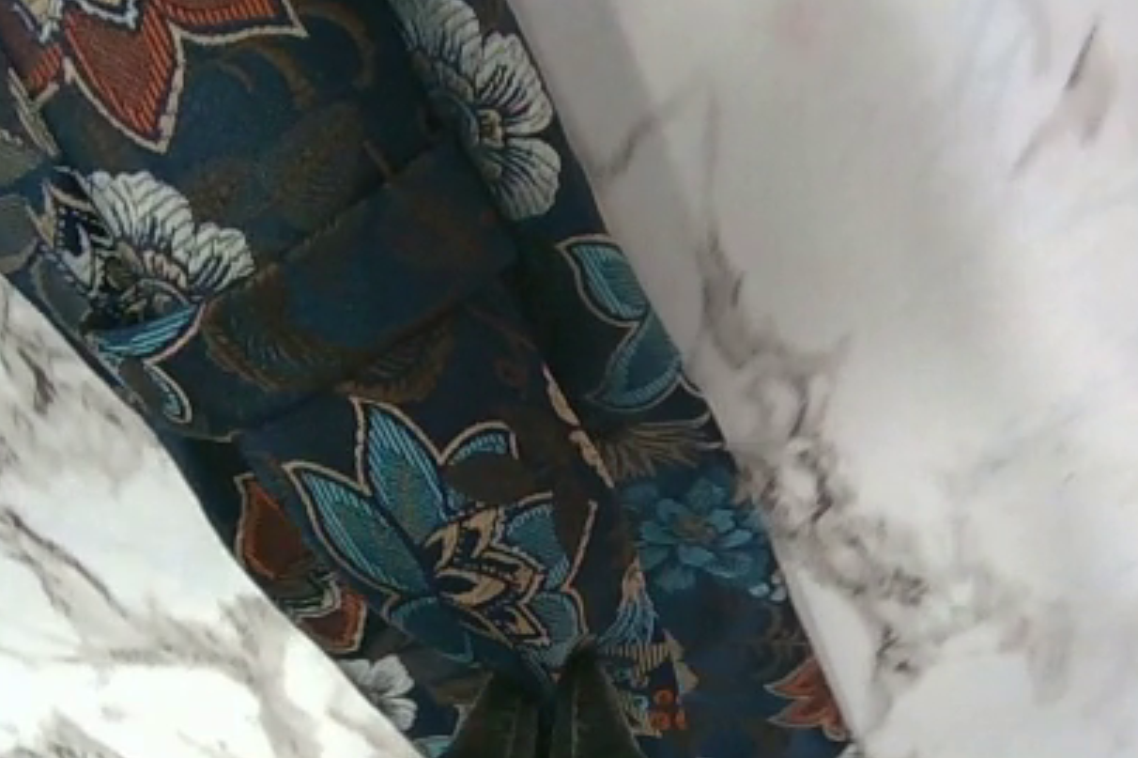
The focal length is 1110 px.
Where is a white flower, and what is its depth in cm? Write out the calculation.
Position in the image: (485, 74)
Opposite edges: (451, 108), (531, 61)
Size in pixels = sqrt((531 - 451)**2 + (108 - 61)**2) = 93 px
True size ~ 1.1 cm
Depth = focal length * true size / size in pixels = 1110 * 1.1 / 93 = 13.1 cm
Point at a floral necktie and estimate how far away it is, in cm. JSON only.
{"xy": [221, 97], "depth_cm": 10.6}
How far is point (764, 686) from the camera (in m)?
0.19
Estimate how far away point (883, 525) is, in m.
0.18
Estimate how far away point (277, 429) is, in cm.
12.1
